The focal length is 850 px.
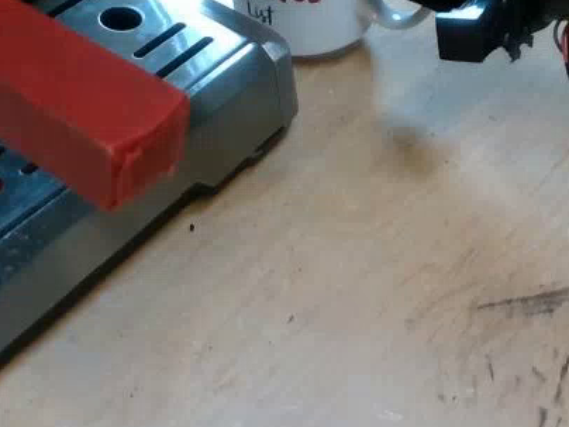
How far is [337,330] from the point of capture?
0.356 m

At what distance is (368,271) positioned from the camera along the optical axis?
1.249 ft

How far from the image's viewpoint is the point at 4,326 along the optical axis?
30.3 cm

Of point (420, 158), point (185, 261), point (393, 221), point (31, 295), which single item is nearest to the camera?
point (31, 295)

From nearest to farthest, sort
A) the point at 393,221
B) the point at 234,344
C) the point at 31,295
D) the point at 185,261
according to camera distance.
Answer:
the point at 31,295
the point at 234,344
the point at 185,261
the point at 393,221

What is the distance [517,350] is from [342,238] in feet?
0.297

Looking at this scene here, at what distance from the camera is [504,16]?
14.21 inches

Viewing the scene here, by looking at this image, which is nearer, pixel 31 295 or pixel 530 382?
pixel 31 295

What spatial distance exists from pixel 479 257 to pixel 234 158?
0.399 feet

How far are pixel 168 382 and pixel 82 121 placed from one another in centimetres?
20.6

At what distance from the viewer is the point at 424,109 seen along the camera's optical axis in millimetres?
464

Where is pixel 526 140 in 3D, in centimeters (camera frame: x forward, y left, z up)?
(45.5, -12.9, 3.9)

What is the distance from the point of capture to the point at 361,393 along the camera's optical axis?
337 mm

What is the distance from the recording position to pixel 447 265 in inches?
15.27

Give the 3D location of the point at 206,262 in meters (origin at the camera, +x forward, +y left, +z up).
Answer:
(0.373, 0.034, -0.022)

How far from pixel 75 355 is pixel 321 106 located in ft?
0.638

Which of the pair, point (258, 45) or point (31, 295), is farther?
point (258, 45)

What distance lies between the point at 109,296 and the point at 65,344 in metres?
0.028

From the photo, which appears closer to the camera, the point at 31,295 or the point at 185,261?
the point at 31,295

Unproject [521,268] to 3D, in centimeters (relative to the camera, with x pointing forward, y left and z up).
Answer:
(39.1, -10.9, -2.5)

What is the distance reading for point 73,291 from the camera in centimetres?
35.5

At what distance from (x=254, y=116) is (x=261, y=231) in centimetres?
5.3

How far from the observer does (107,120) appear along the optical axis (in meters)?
0.142
